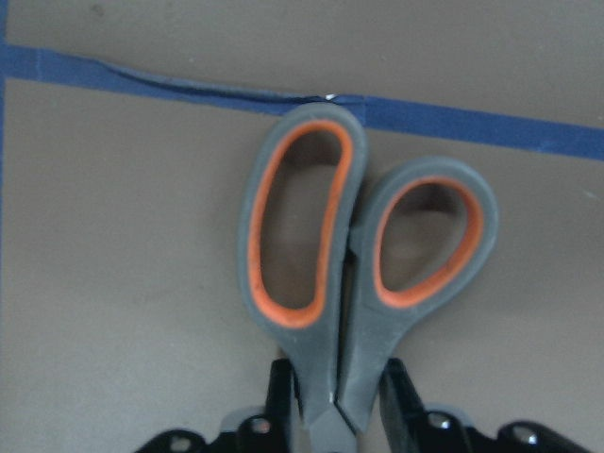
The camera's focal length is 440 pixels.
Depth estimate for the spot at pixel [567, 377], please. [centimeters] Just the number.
15.7
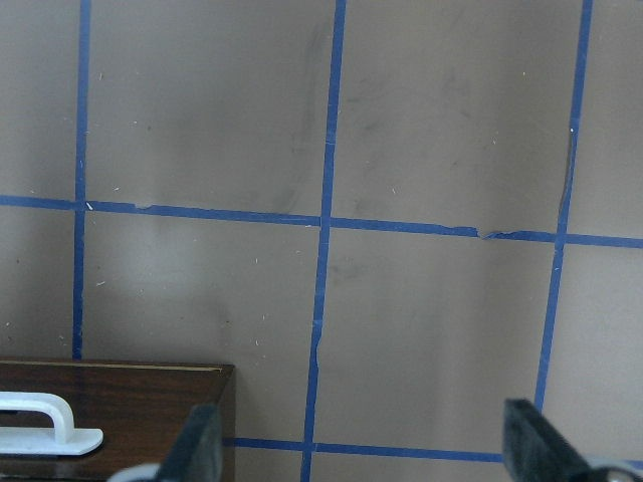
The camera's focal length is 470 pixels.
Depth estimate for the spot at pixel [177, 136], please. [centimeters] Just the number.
45.3
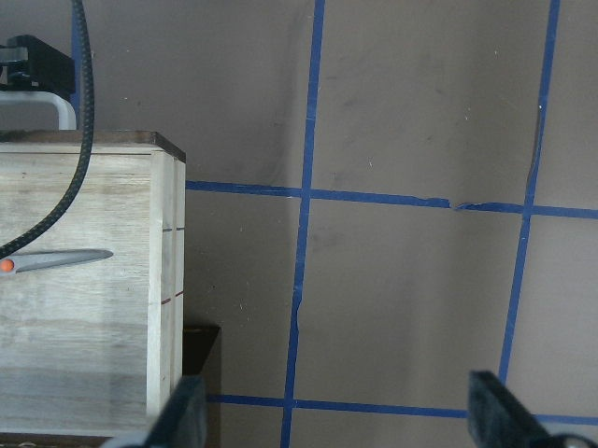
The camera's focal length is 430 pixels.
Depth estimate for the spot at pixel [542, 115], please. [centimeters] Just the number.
44.8
